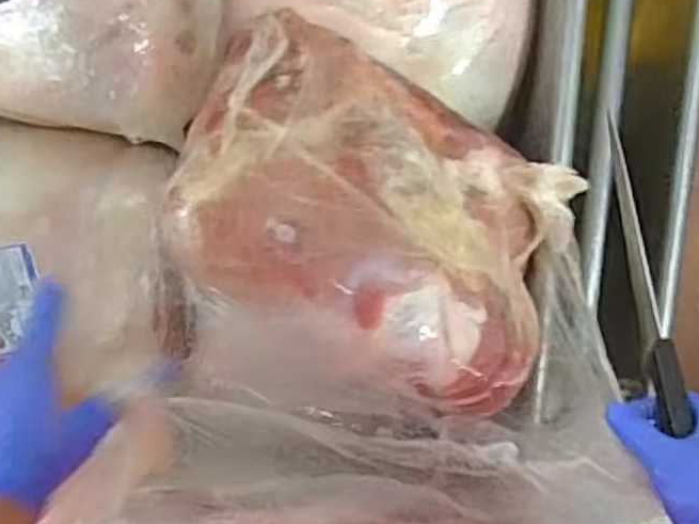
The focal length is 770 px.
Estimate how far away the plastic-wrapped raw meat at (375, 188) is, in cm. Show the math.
Endpoints: (172, 177), (539, 354)
True size ≈ 33.5 cm
Apparent size = √((539 − 172)² + (354 − 177)²) = 407 px
Distance = focal length × true size / apparent size = 770 × 33.5 / 407 = 63.4 cm
